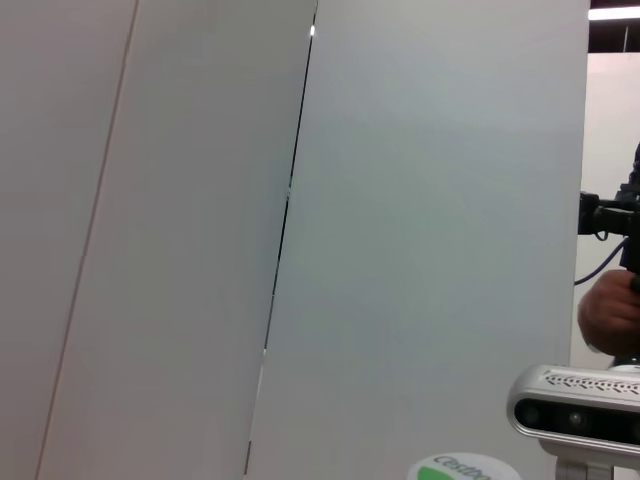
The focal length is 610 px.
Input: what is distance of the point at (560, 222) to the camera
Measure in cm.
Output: It's 80.2 cm away.
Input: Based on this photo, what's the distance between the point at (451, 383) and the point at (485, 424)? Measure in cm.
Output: Roughly 6.3 cm in a straight line.
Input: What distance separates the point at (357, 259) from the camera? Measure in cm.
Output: It's roughly 85.7 cm from the lens.
